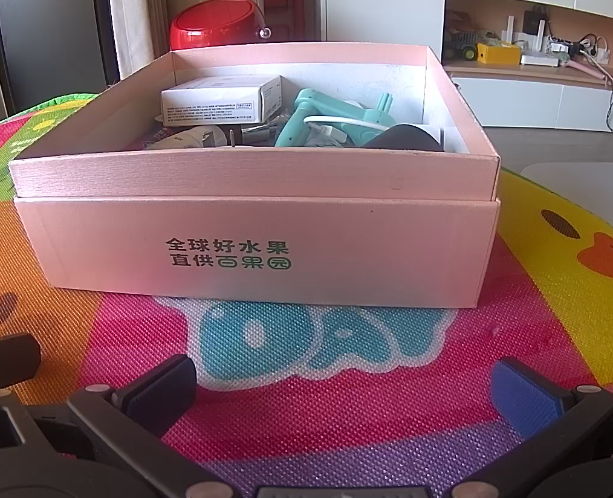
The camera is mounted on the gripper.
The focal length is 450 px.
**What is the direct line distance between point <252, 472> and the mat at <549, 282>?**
15.1 cm

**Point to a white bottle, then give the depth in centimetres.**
not in the image

